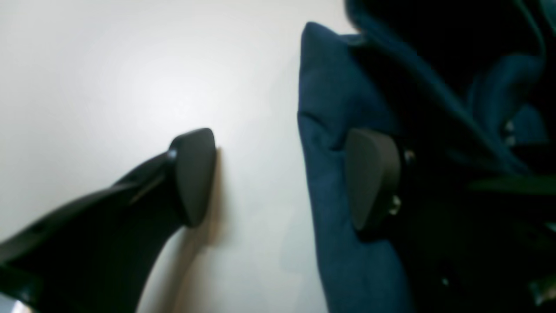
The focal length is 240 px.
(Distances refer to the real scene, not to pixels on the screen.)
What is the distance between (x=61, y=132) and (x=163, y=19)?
0.293ft

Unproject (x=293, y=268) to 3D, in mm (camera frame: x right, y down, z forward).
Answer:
(6, 54, 118)

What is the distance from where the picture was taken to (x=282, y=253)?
0.119 meters

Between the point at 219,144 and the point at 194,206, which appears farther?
the point at 219,144

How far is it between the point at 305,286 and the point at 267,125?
0.087 m

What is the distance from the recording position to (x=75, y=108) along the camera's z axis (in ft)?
0.426

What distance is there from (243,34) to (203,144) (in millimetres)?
91

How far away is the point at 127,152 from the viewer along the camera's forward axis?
127 millimetres

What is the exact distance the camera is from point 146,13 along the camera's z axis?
0.486 feet

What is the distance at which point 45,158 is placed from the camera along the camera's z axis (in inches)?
4.80

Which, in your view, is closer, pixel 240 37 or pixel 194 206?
pixel 194 206

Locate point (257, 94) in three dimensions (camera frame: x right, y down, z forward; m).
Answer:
(-0.015, -0.039, 0.141)

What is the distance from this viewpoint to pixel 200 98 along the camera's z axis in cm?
13.8

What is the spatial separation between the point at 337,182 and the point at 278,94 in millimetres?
66

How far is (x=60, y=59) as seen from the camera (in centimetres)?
13.5

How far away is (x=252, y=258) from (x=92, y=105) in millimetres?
122

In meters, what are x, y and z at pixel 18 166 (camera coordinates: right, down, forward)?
(-0.137, 0.004, 0.120)

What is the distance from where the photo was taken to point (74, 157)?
124 millimetres

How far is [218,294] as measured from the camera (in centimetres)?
11.3

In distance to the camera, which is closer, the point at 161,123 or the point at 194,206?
the point at 194,206

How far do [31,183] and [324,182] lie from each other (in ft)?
0.486
